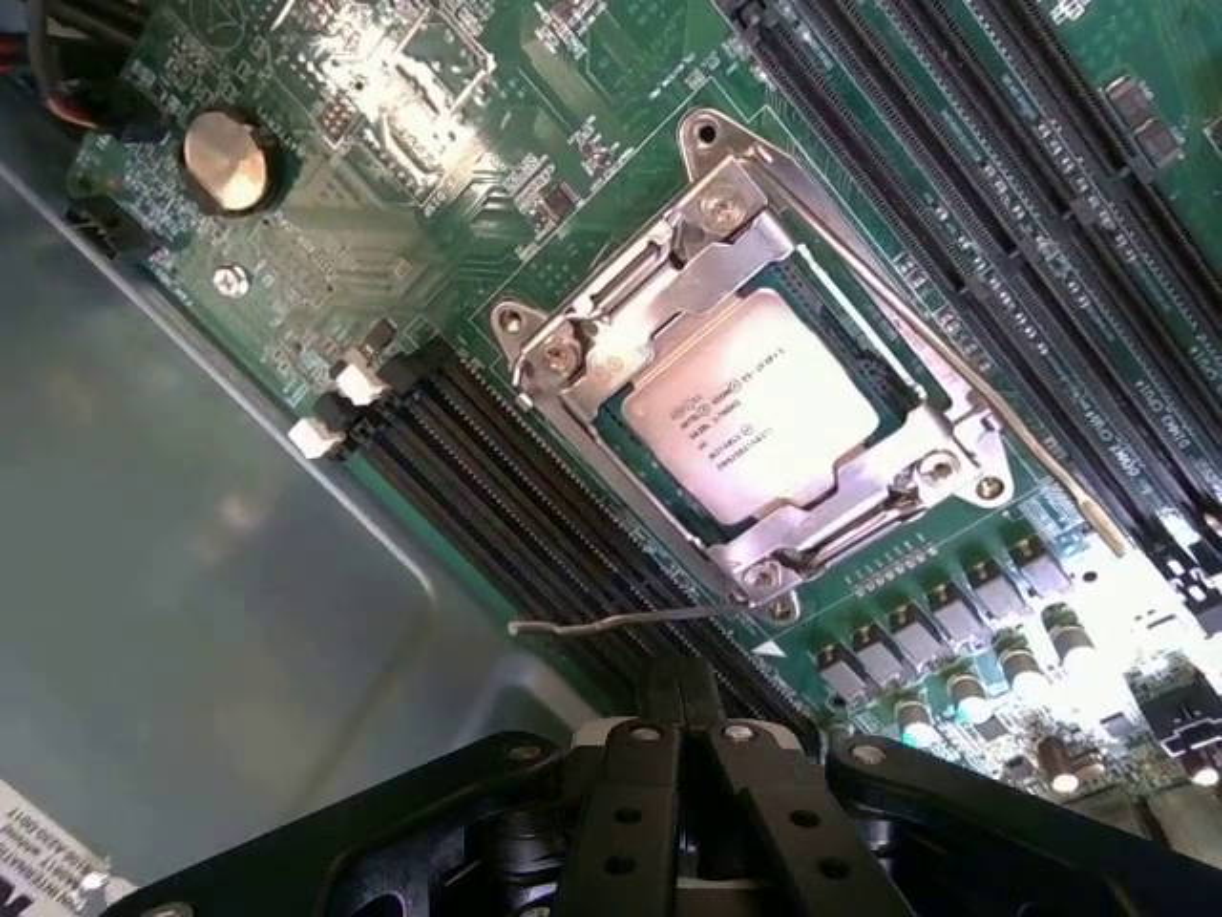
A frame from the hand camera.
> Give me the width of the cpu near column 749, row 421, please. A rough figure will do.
42 mm
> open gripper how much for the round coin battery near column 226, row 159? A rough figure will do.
20 mm
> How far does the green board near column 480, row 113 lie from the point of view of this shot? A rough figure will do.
149 mm
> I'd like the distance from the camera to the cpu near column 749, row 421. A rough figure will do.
157 mm
